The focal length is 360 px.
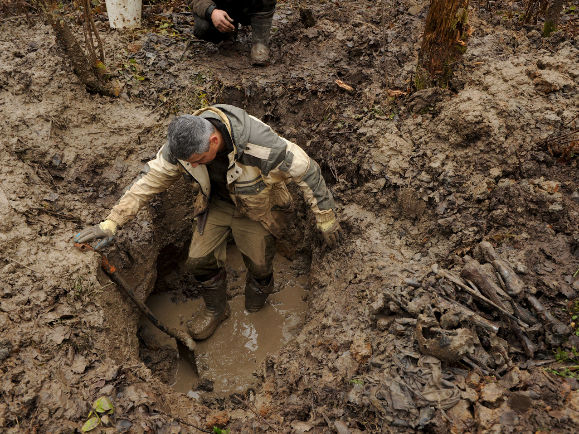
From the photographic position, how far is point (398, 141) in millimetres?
3628

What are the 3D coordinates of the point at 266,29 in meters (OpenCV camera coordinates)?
(-0.28, -2.34, 4.49)

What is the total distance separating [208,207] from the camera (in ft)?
11.3

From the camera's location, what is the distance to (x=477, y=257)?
2.67m

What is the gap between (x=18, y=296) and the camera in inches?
102

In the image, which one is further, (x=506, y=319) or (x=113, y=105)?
(x=113, y=105)

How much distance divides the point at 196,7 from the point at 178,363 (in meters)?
4.06

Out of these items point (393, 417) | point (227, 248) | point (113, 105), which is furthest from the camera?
point (227, 248)

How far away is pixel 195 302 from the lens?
4466 millimetres

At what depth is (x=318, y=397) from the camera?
253 cm

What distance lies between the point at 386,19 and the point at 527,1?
1597mm

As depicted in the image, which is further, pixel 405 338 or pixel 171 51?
pixel 171 51

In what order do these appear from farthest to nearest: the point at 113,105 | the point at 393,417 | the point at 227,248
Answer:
1. the point at 227,248
2. the point at 113,105
3. the point at 393,417

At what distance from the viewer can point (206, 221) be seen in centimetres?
354

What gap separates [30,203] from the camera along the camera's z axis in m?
3.10

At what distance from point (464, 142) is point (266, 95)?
234 cm

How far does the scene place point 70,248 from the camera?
9.78 feet

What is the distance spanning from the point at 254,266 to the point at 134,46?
309 centimetres

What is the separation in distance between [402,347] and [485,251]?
0.95 m

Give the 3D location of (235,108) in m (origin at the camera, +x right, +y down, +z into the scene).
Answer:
(-0.43, -0.88, 2.91)

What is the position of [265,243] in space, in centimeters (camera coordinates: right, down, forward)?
(-25, 27, 368)

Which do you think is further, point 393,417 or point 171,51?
point 171,51

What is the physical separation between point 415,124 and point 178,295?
3392 mm
